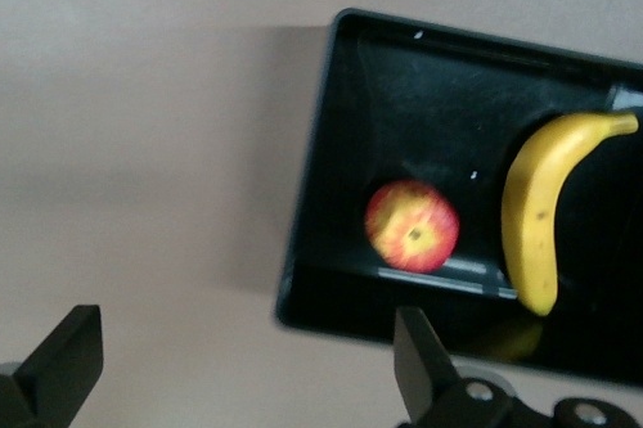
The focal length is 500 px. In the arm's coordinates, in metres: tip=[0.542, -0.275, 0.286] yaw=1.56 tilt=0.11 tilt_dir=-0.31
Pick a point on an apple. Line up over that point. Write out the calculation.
Apple: at (410, 222)
Where the gripper would land: (278, 152)
Gap right in the image ~ 0.106 m
Gap up in the image ~ -0.044 m
Image right, in the arm's axes = (cos(yaw), sin(yaw)) = (cos(1.56), sin(1.56)) = (0.011, 1.000)
Image up, in the arm's axes = (-sin(yaw), cos(yaw)) = (-1.000, 0.011)
Move = gap right * image right + gap up * image up = 0.106 * (0.011, 1.000) + (-0.044) * (-1.000, 0.011) = (0.045, 0.106) m
Goal = tip + move = (0.542, -0.275) + (0.045, 0.106) = (0.587, -0.169) m
Distance to move = sqrt(0.045**2 + 0.106**2) = 0.115 m
Lined up to begin with (within 0.02 m)? 0.115 >= 0.02, so no
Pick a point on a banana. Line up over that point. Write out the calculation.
Banana: at (567, 139)
Where the gripper would land: (278, 152)
Gap right in the image ~ 0.236 m
Gap up in the image ~ 0.017 m
Image right, in the arm's axes = (cos(yaw), sin(yaw)) = (cos(1.56), sin(1.56)) = (0.011, 1.000)
Image up, in the arm's axes = (-sin(yaw), cos(yaw)) = (-1.000, 0.011)
Move = gap right * image right + gap up * image up = 0.236 * (0.011, 1.000) + 0.017 * (-1.000, 0.011) = (-0.014, 0.236) m
Goal = tip + move = (0.542, -0.275) + (-0.014, 0.236) = (0.528, -0.039) m
Distance to move = sqrt((-0.014)**2 + 0.236**2) = 0.236 m
Lined up to begin with (within 0.02 m)? 0.236 >= 0.02, so no
